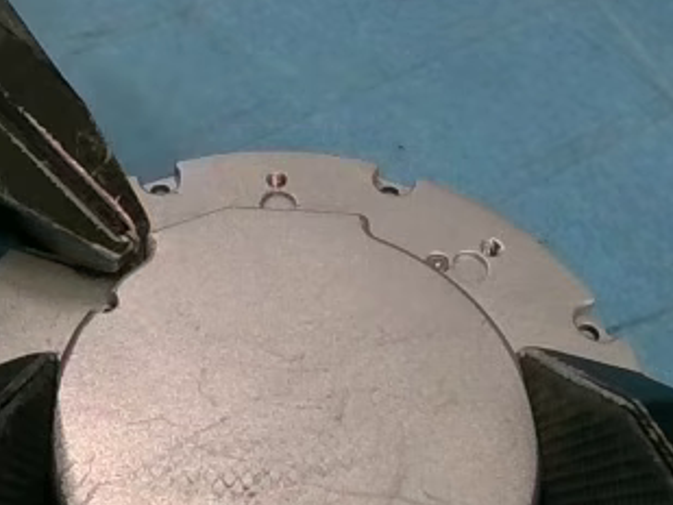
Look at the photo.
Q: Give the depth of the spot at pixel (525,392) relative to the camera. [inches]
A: 3.9 inches
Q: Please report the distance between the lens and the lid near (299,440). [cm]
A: 9.1 centimeters
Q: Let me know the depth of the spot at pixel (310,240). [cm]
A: 10.9 centimeters
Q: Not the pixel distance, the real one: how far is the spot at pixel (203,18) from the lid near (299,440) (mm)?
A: 118 millimeters
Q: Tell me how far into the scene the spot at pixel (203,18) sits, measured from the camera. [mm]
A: 183 millimeters
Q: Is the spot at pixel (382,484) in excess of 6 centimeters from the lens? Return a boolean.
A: true
